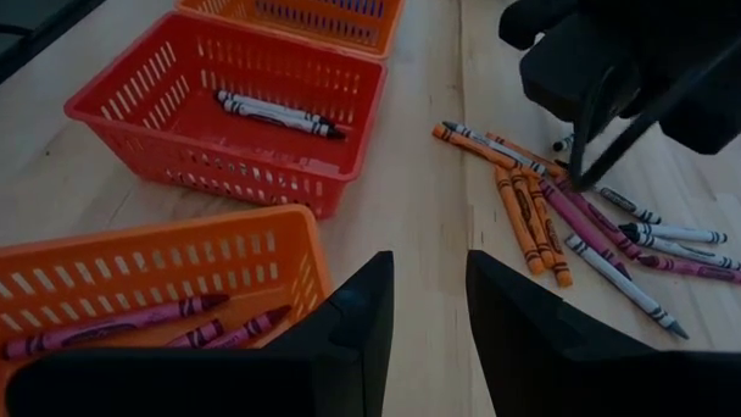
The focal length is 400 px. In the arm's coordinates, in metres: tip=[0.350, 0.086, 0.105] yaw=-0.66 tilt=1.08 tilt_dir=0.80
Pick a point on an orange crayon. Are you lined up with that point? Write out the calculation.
Orange crayon: pixel (525, 240)
Where the gripper would land if it went straight down: (364, 387)
Error right in the picture ≈ 0.104 m
Error up in the picture ≈ 0.096 m
Picture right, in the arm's axes = (cos(yaw), sin(yaw)) = (cos(-0.66), sin(-0.66)) = (0.790, -0.613)
Picture up, in the arm's axes = (-sin(yaw), cos(yaw)) = (0.613, 0.790)
Move = error right × picture right + error up × picture up = 0.104 × (0.790, -0.613) + 0.096 × (0.613, 0.790) = (0.141, 0.012) m
Goal = tip + move = (0.350, 0.086) + (0.141, 0.012) = (0.491, 0.098) m
Distance to move = √(0.141² + 0.012²) = 0.142 m
Lined up (within 0.02 m)? 0.142 ≥ 0.02, so no
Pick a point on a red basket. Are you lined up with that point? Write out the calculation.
Red basket: pixel (198, 148)
Where the gripper would land if it went straight down: (364, 387)
Error right in the picture ≈ -0.099 m
Error up in the picture ≈ 0.095 m
Picture right, in the arm's axes = (cos(yaw), sin(yaw)) = (cos(-0.66), sin(-0.66)) = (0.790, -0.613)
Picture up, in the arm's axes = (-sin(yaw), cos(yaw)) = (0.613, 0.790)
Move = error right × picture right + error up × picture up = -0.099 × (0.790, -0.613) + 0.095 × (0.613, 0.790) = (-0.020, 0.136) m
Goal = tip + move = (0.350, 0.086) + (-0.020, 0.136) = (0.330, 0.222) m
Distance to move = √((-0.020)² + 0.136²) = 0.137 m
Lined up (within 0.02 m)? 0.137 ≥ 0.02, so no
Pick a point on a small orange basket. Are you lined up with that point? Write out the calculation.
Small orange basket: pixel (244, 254)
Where the gripper would land if it went straight down: (364, 387)
Error right in the picture ≈ -0.066 m
Error up in the picture ≈ 0.048 m
Picture right, in the arm's axes = (cos(yaw), sin(yaw)) = (cos(-0.66), sin(-0.66)) = (0.790, -0.613)
Picture up, in the arm's axes = (-sin(yaw), cos(yaw)) = (0.613, 0.790)
Move = error right × picture right + error up × picture up = -0.066 × (0.790, -0.613) + 0.048 × (0.613, 0.790) = (-0.023, 0.078) m
Goal = tip + move = (0.350, 0.086) + (-0.023, 0.078) = (0.327, 0.164) m
Distance to move = √((-0.023)² + 0.078²) = 0.081 m
Lined up (within 0.02 m)? 0.081 ≥ 0.02, so no
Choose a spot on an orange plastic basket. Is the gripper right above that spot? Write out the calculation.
Orange plastic basket: pixel (341, 12)
Where the gripper would land if it went straight down: (364, 387)
Error right in the picture ≈ -0.040 m
Error up in the picture ≈ 0.304 m
Picture right, in the arm's axes = (cos(yaw), sin(yaw)) = (cos(-0.66), sin(-0.66)) = (0.790, -0.613)
Picture up, in the arm's axes = (-sin(yaw), cos(yaw)) = (0.613, 0.790)
Move = error right × picture right + error up × picture up = -0.040 × (0.790, -0.613) + 0.304 × (0.613, 0.790) = (0.155, 0.265) m
Goal = tip + move = (0.350, 0.086) + (0.155, 0.265) = (0.505, 0.351) m
Distance to move = √(0.155² + 0.265²) = 0.307 m
Lined up (within 0.02 m)? 0.307 ≥ 0.02, so no
